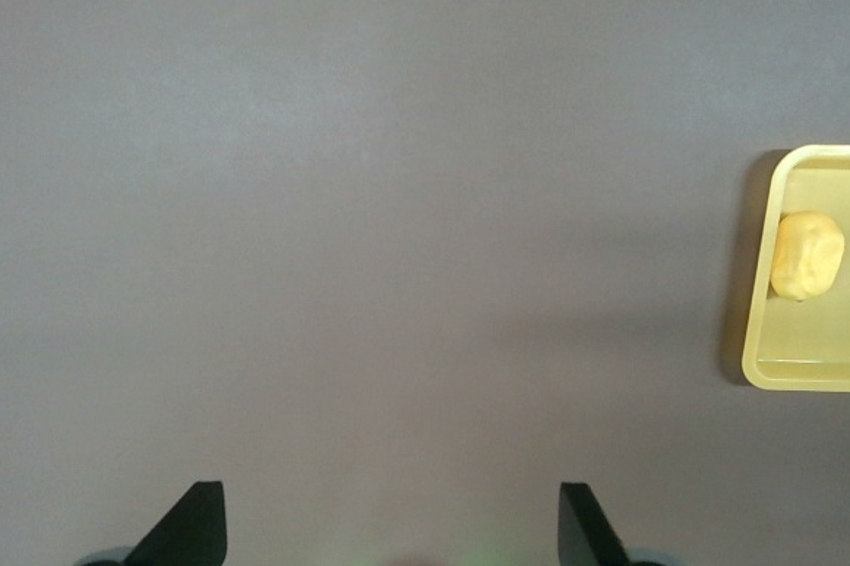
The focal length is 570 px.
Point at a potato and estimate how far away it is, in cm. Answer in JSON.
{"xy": [808, 255], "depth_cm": 57.5}
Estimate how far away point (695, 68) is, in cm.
56.9
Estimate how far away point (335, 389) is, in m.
0.676
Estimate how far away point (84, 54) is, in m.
0.595
